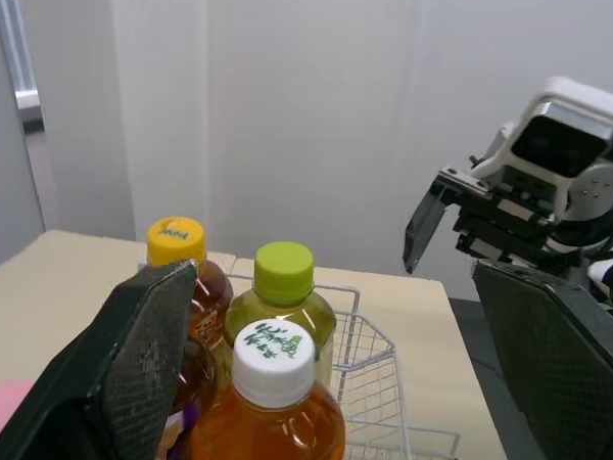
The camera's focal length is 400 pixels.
Looking at the surface at (309,255) and the white-capped bottle near (272,359), the camera sits closer to the white-capped bottle near (272,359).
The surface at (159,424) appears at a camera distance of 7 cm.
The photo places the surface at (329,452) at a depth of 15 cm.
